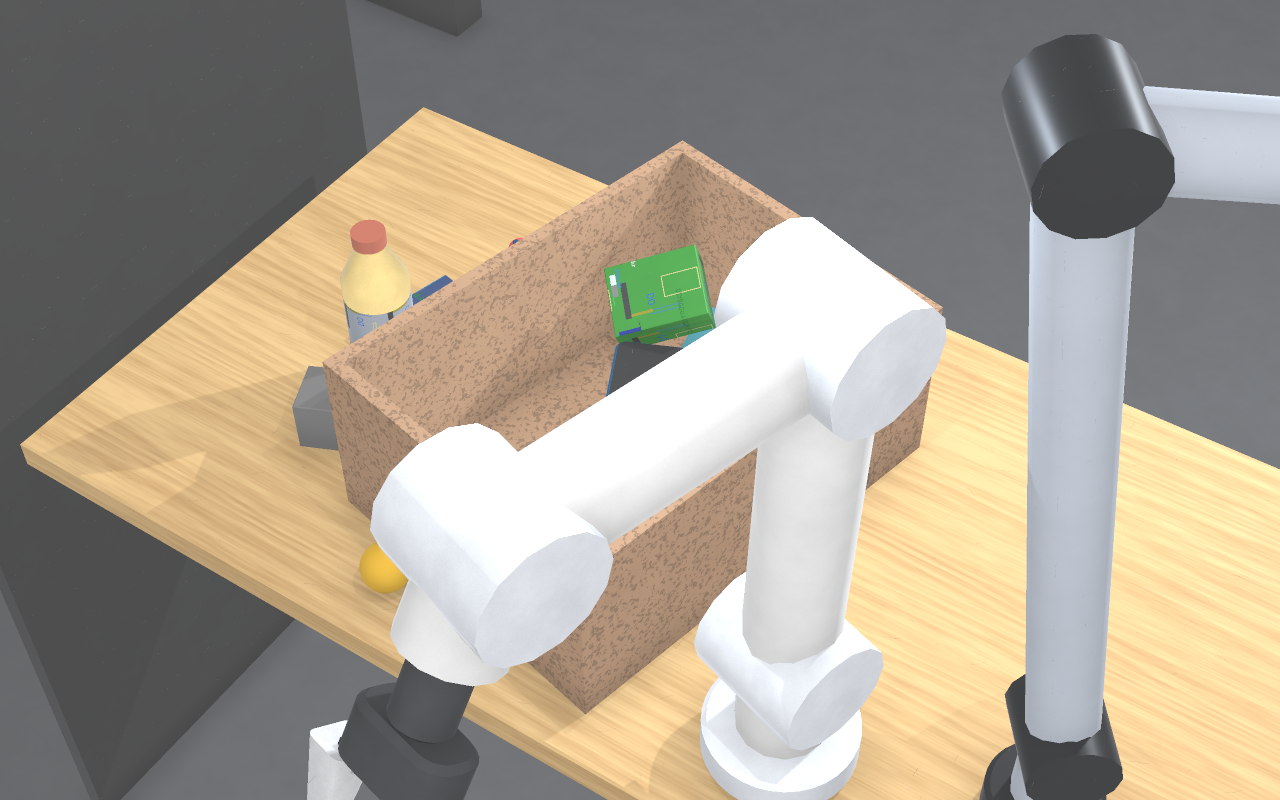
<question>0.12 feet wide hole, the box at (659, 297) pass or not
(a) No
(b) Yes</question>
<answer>(a)</answer>
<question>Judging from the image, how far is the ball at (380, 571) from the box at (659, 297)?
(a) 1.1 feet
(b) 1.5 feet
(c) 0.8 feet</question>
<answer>(a)</answer>
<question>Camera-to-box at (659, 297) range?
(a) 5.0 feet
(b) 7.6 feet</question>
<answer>(a)</answer>
